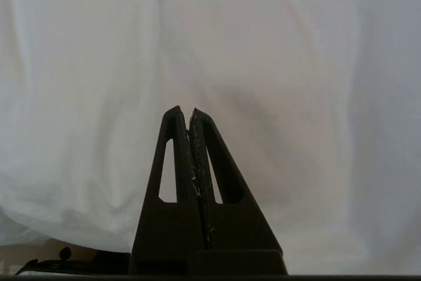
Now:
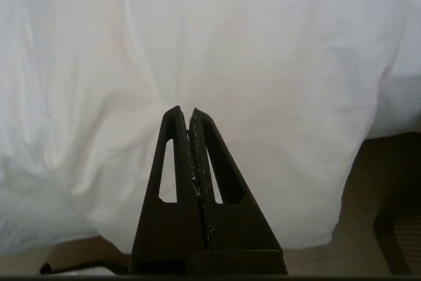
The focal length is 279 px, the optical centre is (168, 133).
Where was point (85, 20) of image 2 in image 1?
[247, 64]
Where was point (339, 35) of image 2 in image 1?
out of view
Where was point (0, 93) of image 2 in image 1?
[76, 123]
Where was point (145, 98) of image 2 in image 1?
[306, 206]
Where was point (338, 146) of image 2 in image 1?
out of view
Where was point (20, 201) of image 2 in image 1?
[66, 231]
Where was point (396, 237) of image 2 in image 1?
out of view
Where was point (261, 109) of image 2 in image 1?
out of view
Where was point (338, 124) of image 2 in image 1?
out of view
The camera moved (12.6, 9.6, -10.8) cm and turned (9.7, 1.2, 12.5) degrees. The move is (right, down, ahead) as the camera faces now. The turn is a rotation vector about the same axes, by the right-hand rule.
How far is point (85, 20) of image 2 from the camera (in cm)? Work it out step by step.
Same point in image 1: (247, 64)
Lens distortion: small
Without the rotation = (247, 64) rotated by (-9.7, -1.2, -12.5) degrees = (227, 98)
Shift in x = 227 − 85 = 142 px
Pixels from centre = 227 − 168 = 59 px
Depth = (focal length × move right − pixels from centre × move ahead) ÷ shift = (279 × 12.6 − 59 × (-10.8)) ÷ 142 = (3515.4 − (-637.2)) ÷ 142 = 4152.6 ÷ 142 = 29.2 cm
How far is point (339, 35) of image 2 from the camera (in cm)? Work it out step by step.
Same point in image 1: out of view, so can't triangulate
Depth ≈ 27.0 cm
